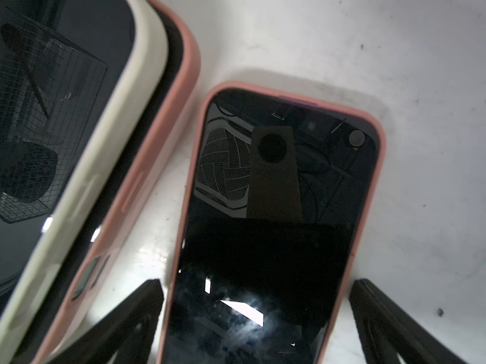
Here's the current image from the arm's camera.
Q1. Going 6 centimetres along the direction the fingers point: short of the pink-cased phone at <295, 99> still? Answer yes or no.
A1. No

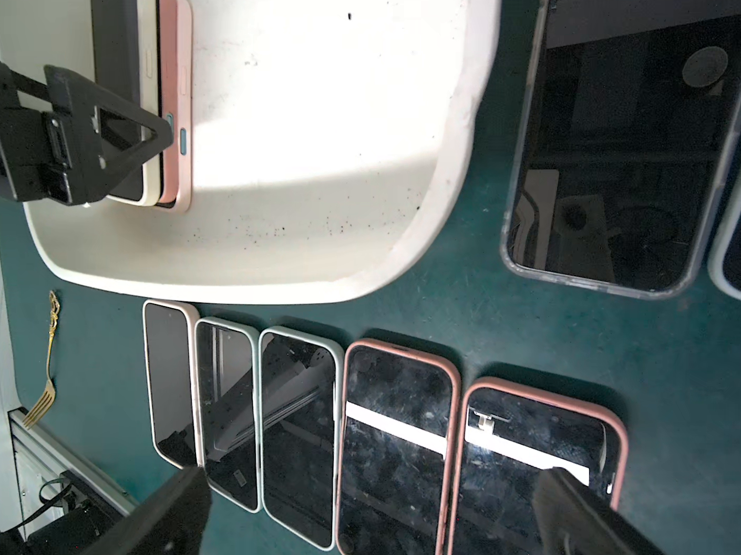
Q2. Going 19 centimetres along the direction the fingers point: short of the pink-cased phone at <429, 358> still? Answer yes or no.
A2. No

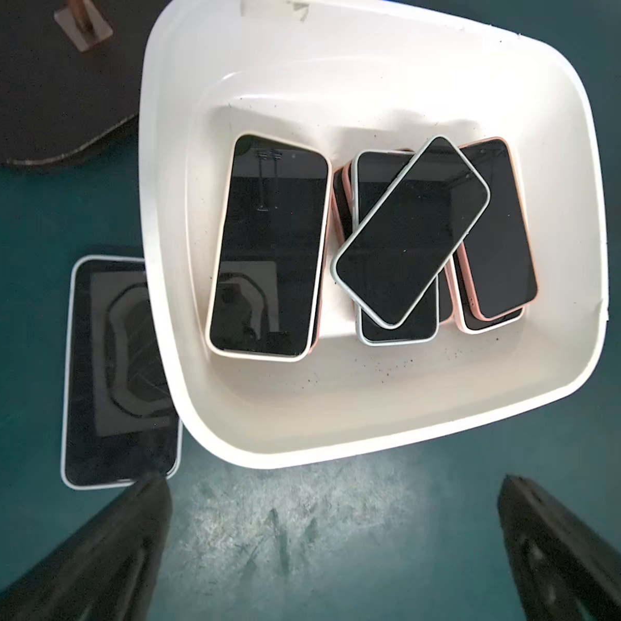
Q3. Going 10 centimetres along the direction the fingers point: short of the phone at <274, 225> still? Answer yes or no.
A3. Yes

